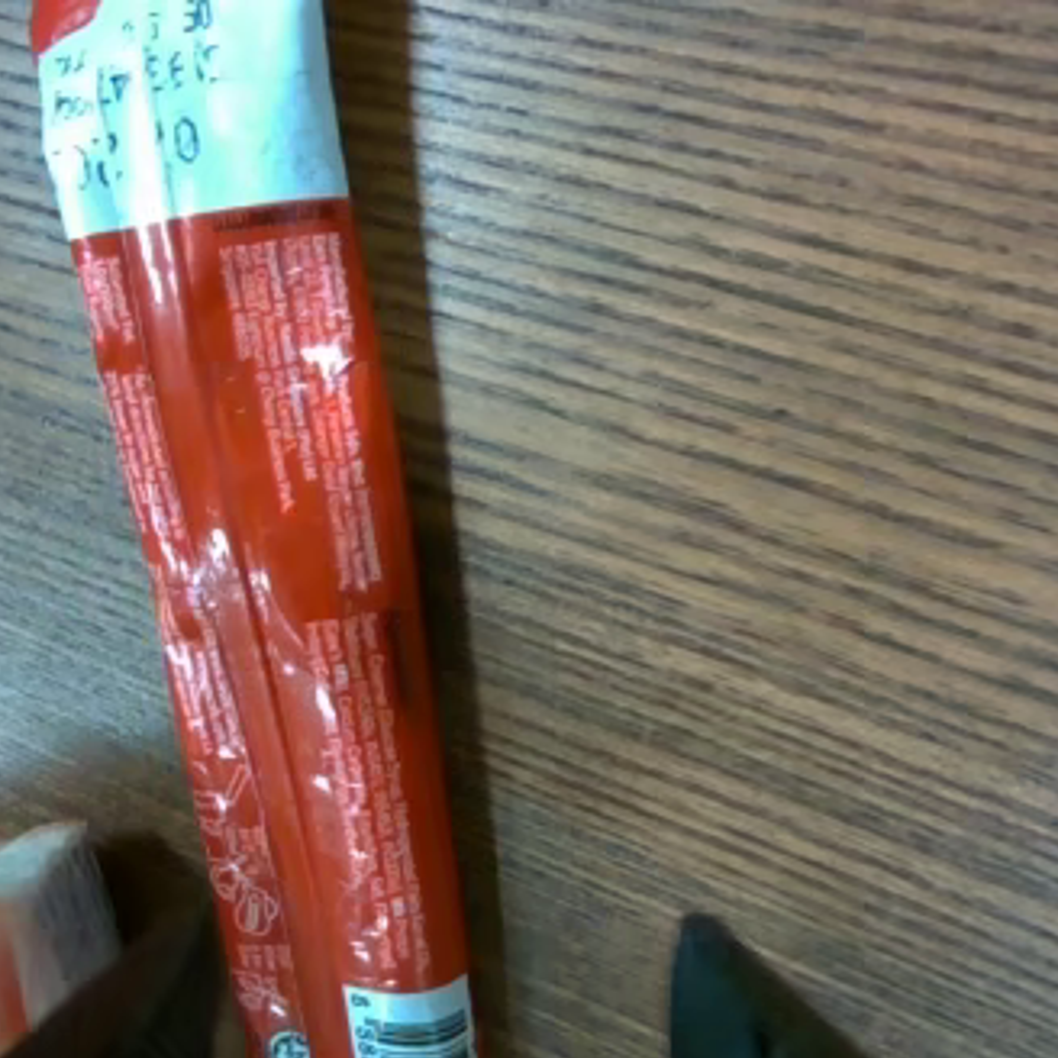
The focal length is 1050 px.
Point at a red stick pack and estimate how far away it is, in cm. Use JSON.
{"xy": [188, 114], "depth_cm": 9.8}
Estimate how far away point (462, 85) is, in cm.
10.5
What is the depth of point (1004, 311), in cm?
9.2
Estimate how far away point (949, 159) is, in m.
0.092
